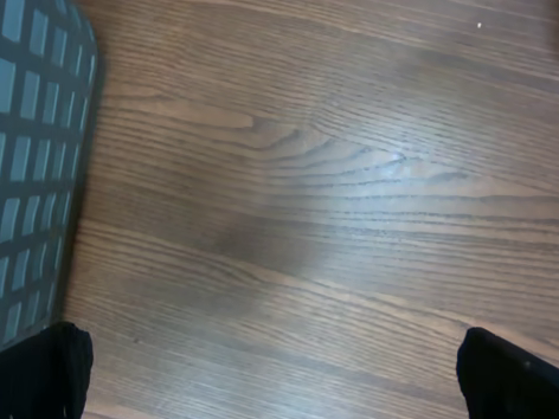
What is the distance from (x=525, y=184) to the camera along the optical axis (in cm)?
32.8

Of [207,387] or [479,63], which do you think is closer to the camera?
[479,63]

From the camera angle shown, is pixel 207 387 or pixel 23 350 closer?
pixel 23 350

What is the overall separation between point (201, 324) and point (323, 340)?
10.9 centimetres

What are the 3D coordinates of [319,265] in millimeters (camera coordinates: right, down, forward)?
(34, 49, 336)

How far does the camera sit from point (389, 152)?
328 mm

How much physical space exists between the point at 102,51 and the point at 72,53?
70 millimetres

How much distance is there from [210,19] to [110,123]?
12.4 cm

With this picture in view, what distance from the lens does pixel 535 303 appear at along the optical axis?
33.5 centimetres

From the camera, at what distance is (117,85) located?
1.079 ft

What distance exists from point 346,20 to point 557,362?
346 millimetres

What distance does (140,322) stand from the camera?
343 millimetres

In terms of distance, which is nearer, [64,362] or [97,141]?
[64,362]

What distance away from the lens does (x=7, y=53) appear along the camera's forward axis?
194mm

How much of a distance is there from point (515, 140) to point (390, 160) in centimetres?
10.6

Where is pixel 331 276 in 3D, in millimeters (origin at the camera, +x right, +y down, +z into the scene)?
(45, 58, 337)

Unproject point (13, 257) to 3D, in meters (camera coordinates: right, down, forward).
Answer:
(-0.166, 0.030, 0.233)

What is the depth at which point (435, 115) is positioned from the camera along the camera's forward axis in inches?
12.82

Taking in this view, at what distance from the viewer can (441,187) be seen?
330 millimetres

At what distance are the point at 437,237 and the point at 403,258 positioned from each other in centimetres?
3.4

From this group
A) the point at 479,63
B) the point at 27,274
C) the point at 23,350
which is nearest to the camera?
the point at 23,350

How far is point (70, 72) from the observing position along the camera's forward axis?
0.27 m

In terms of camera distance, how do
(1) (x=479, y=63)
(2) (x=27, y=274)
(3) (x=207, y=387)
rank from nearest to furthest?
1. (2) (x=27, y=274)
2. (1) (x=479, y=63)
3. (3) (x=207, y=387)
